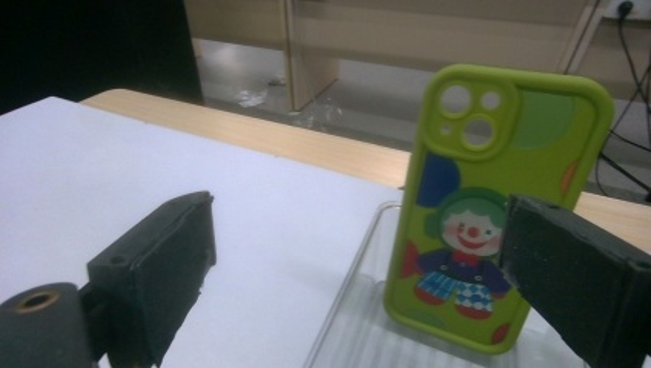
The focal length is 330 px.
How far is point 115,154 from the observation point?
0.377 metres

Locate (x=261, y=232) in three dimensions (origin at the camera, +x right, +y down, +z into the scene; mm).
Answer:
(-54, 40, 281)

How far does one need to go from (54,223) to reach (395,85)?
6.676 feet

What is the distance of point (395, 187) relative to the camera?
1.065 feet

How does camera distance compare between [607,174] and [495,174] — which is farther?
[607,174]

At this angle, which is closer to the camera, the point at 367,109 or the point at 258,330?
the point at 258,330

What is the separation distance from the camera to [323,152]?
406mm

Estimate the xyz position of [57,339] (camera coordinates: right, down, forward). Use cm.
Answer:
(-3.9, 2.3, 4.8)

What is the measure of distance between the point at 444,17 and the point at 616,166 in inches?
38.62

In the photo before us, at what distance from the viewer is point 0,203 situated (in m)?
0.312

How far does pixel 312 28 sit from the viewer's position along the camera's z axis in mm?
1539

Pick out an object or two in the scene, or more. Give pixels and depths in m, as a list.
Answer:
- upright green phone case (492, 207): 0.164 m

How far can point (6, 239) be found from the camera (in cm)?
27.6

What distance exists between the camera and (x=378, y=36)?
4.750 feet

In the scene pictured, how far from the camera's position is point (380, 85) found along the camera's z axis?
2.111 metres

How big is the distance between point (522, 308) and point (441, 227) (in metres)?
0.061

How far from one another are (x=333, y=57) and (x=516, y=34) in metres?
0.761

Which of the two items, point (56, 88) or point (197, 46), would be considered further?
point (197, 46)
